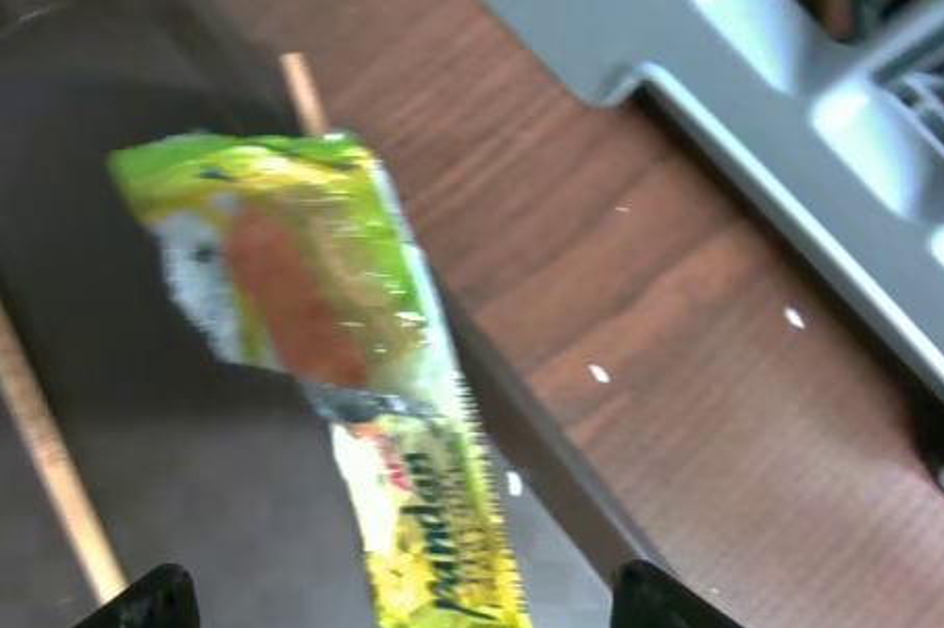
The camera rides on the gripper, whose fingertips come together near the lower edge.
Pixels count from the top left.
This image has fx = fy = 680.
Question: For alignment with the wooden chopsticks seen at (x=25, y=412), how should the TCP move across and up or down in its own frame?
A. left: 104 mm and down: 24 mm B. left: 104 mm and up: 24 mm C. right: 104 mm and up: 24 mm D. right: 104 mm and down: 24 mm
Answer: A. left: 104 mm and down: 24 mm

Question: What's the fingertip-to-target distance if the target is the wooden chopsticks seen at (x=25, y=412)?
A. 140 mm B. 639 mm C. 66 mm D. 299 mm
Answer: A. 140 mm

